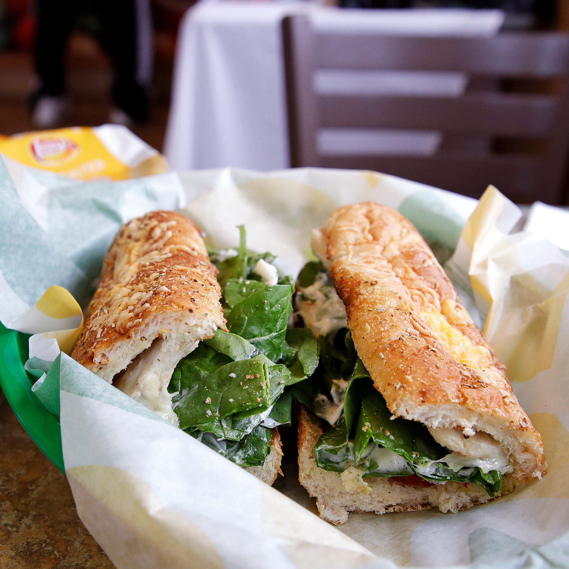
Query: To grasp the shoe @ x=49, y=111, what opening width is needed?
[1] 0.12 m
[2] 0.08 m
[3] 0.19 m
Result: 1
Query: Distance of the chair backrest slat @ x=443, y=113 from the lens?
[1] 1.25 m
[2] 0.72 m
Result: 1
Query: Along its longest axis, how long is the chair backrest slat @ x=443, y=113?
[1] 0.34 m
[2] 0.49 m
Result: 1
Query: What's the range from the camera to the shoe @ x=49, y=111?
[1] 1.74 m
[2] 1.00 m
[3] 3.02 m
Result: 3
